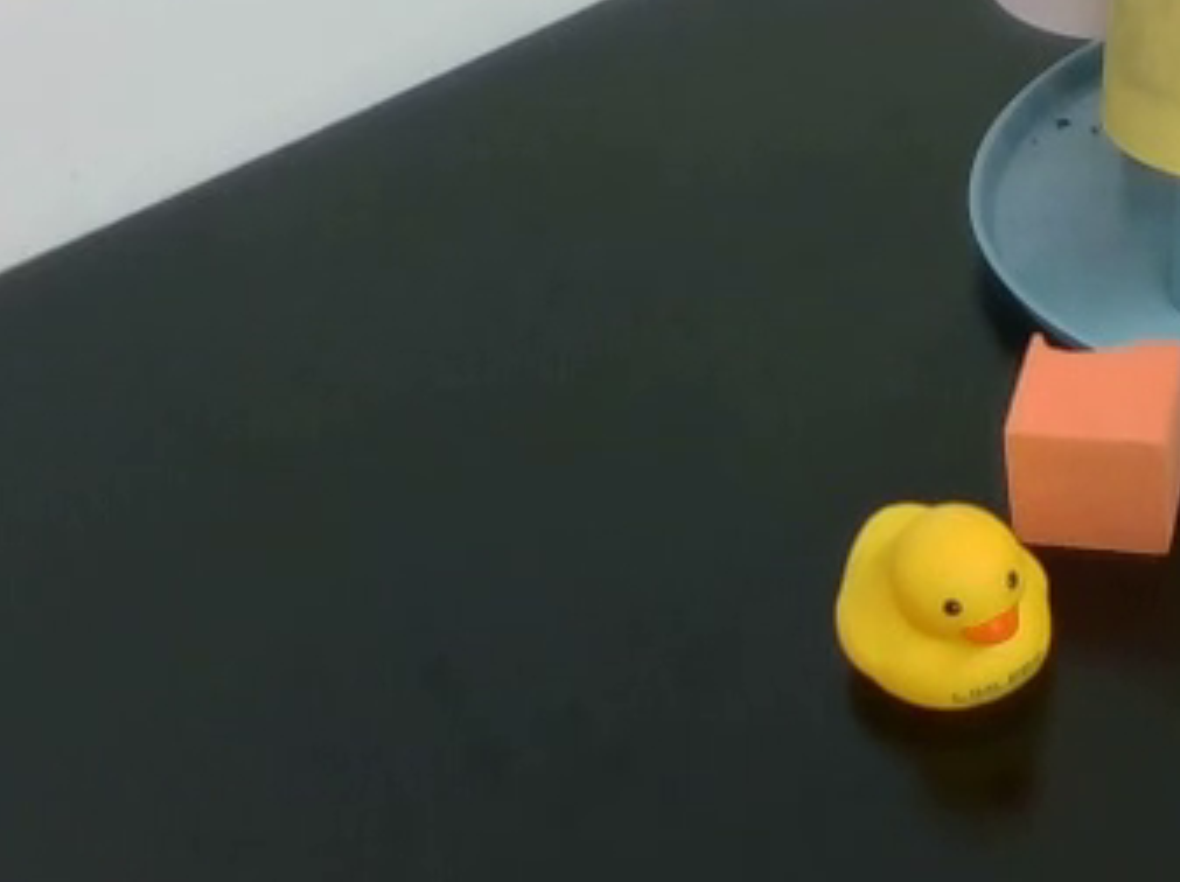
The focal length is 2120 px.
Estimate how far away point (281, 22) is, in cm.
66.0
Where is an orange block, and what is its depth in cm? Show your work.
Position in the image: (1101, 421)
Endpoints: (1091, 547), (1101, 352)
Apparent span = √((1101 − 1091)² + (547 − 352)²) = 195 px
Physical span ≈ 4.5 cm
Depth = focal length × physical span / apparent span = 2120 × 4.5 / 195 = 48.9 cm
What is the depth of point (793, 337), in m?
0.57
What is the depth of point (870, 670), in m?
0.46
